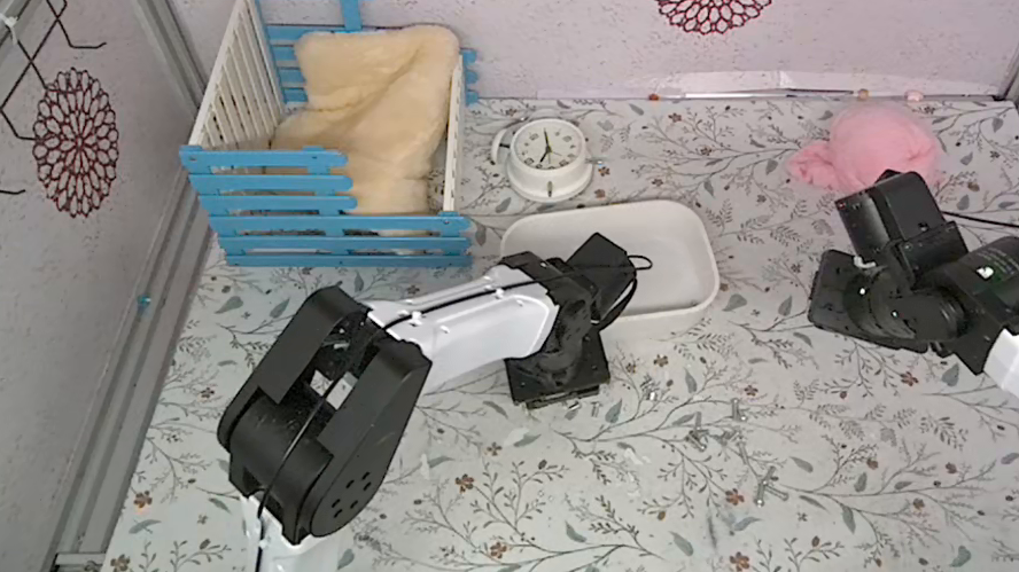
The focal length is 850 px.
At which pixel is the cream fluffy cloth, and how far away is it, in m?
(407, 75), 1.119 m
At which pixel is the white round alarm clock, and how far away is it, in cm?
(545, 158), 111.6 cm
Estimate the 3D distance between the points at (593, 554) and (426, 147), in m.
0.509
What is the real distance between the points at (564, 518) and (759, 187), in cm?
50.7
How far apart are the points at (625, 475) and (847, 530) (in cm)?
22.8
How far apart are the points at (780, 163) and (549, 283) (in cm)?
57.6
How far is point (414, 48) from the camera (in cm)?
112.9
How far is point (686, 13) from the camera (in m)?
1.190
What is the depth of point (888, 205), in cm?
60.6
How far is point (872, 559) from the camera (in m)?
0.839
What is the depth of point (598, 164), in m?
1.163
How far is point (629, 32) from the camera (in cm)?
120.9
